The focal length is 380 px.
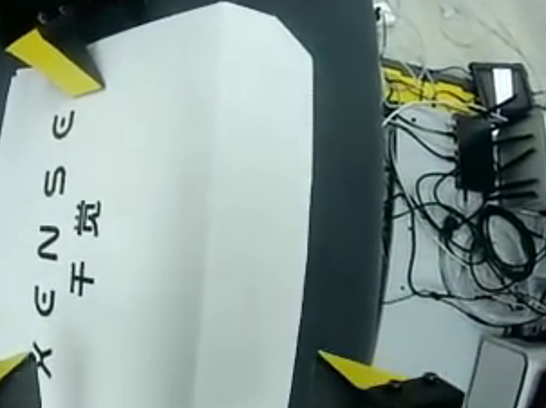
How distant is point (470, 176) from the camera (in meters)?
0.935

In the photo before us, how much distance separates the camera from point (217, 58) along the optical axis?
0.124m

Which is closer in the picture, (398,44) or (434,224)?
(434,224)

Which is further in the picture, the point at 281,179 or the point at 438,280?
the point at 438,280

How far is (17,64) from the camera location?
0.221 metres

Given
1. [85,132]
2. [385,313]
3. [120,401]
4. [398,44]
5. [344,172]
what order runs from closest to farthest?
[120,401] → [85,132] → [344,172] → [385,313] → [398,44]

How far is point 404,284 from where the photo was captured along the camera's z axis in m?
0.894

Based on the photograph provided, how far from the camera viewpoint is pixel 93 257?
130 millimetres

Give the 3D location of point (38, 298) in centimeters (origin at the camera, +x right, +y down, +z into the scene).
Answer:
(-10.0, 4.1, 13.9)

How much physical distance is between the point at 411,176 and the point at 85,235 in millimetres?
907

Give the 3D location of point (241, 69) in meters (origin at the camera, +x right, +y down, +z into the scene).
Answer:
(-0.009, -0.047, 0.128)

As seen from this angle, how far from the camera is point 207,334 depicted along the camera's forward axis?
0.112 m

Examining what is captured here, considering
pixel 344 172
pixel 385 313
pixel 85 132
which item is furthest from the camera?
pixel 385 313

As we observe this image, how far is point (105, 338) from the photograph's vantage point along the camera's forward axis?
4.84 inches

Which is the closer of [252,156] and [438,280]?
[252,156]

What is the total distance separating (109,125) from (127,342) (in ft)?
0.274

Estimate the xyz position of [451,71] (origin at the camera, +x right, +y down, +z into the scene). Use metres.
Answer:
(0.585, -0.414, 1.067)

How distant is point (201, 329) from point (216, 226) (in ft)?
0.106

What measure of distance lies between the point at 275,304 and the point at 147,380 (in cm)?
5.1

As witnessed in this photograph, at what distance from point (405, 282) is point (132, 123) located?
0.882 m

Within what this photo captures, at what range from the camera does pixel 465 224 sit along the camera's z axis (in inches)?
35.84

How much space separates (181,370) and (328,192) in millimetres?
142

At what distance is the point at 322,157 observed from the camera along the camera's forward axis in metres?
0.227
